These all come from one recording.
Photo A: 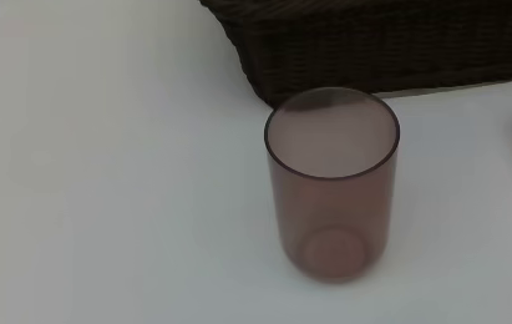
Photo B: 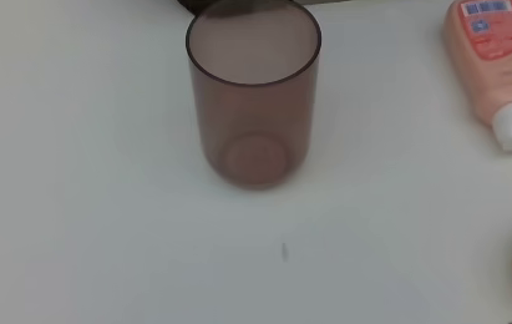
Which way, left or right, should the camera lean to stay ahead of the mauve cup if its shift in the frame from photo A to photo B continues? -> Left.
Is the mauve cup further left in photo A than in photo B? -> No.
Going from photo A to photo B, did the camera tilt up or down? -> Down.
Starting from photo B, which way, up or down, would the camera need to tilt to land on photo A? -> Up.
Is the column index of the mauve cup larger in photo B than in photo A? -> No.
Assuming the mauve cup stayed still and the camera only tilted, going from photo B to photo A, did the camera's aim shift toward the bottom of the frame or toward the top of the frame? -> Toward the top of the frame.
